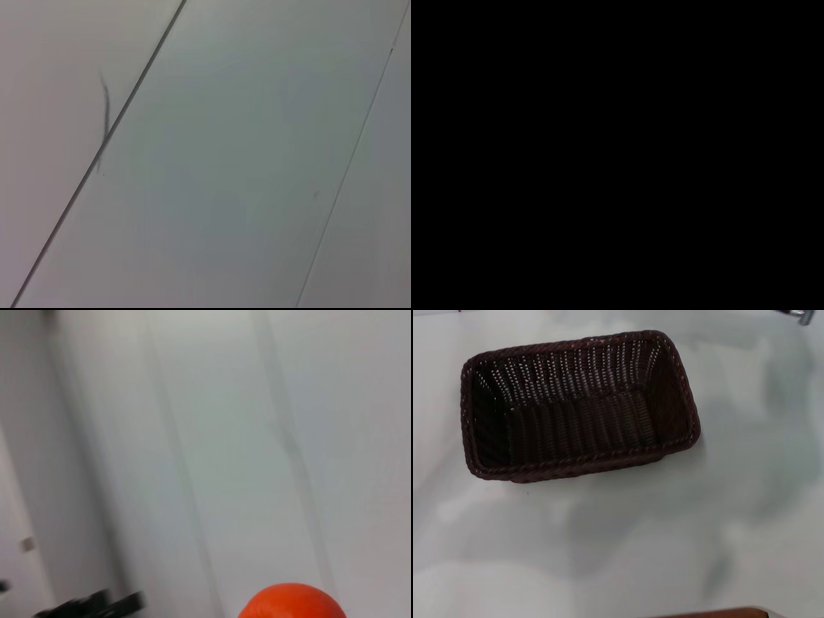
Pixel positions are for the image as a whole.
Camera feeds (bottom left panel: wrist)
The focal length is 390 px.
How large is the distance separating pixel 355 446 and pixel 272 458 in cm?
9.6

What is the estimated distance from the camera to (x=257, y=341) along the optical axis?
0.413 m

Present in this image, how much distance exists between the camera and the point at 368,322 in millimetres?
328

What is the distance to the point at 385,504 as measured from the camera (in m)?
0.348

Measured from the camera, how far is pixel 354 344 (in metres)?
0.341

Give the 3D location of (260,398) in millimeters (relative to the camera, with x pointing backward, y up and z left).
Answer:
(-424, 73, -55)

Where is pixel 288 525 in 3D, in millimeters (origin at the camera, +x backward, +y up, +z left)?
(-429, -67, -87)

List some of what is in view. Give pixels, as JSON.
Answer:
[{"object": "orange", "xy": [293, 601]}]

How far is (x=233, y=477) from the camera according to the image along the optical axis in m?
0.476

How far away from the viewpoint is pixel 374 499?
1.164 feet

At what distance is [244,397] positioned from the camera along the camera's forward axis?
17.30 inches

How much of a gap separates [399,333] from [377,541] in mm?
182

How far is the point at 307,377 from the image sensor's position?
379 mm

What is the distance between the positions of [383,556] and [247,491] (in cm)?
16.3

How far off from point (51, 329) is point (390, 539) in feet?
2.176
